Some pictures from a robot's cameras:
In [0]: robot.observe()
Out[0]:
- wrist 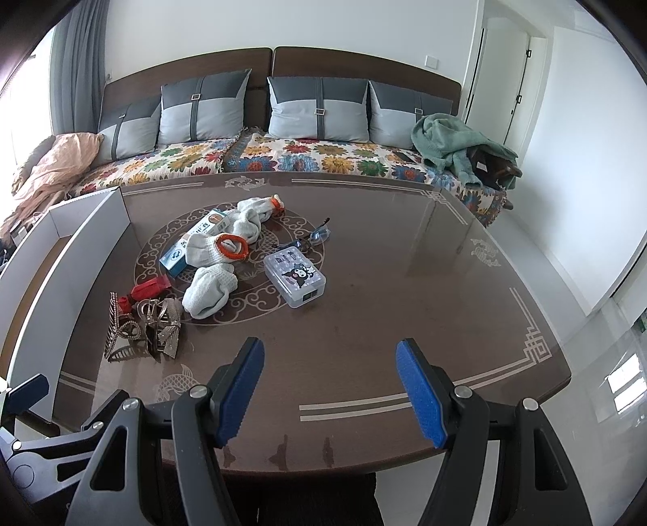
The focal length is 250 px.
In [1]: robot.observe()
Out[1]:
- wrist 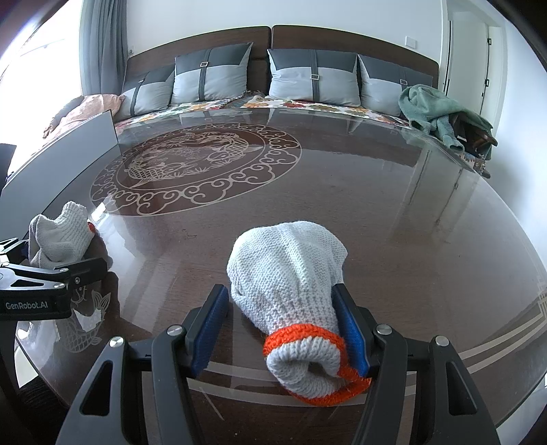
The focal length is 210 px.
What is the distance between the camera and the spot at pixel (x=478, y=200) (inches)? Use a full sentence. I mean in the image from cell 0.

The spot at pixel (x=478, y=200) lies at roughly 43.8 inches from the camera.

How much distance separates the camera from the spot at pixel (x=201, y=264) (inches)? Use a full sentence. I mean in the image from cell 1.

The camera sees the spot at pixel (x=201, y=264) at a depth of 5.7 inches.

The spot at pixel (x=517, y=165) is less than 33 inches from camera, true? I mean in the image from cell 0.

no

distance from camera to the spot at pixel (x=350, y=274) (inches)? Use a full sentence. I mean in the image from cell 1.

By my estimate, the spot at pixel (x=350, y=274) is 5.6 inches from the camera.

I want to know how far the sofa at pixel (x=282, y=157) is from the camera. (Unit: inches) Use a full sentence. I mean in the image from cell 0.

The distance from the camera to the sofa at pixel (x=282, y=157) is 36.9 inches.

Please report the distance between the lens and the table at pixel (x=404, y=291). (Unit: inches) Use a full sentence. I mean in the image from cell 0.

The depth of the table at pixel (x=404, y=291) is 15.8 inches.

